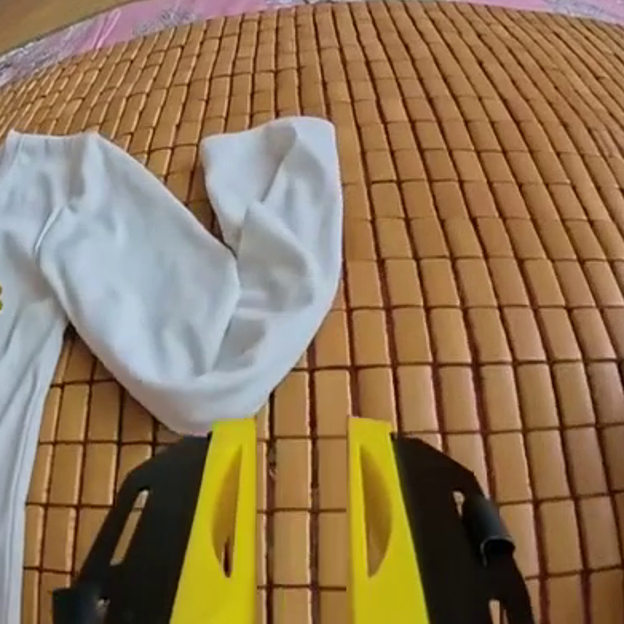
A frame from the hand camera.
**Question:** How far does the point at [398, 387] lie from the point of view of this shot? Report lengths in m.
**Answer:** 0.221 m

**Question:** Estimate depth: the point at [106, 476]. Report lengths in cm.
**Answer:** 20.7 cm

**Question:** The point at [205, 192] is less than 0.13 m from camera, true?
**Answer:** no

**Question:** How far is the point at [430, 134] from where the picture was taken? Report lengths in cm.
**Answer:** 33.1 cm

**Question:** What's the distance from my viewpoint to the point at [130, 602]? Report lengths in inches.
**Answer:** 2.3 in

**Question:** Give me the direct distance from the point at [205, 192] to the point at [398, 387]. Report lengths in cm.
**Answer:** 19.6 cm

